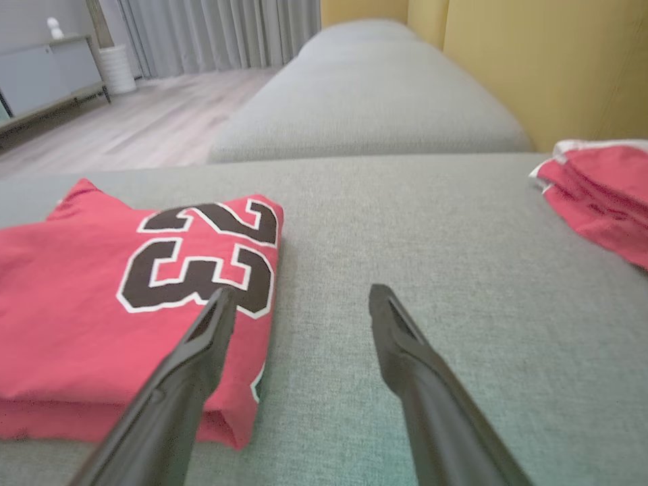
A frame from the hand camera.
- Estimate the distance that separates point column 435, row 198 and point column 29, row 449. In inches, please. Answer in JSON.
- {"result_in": 12.0}
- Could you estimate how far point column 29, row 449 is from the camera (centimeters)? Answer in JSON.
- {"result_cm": 13.1}
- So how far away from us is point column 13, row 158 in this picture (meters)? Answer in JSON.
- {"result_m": 1.699}
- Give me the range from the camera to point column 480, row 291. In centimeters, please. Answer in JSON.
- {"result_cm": 19.5}
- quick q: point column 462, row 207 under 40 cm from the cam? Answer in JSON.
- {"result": true}
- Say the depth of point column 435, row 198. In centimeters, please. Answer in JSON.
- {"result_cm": 28.6}
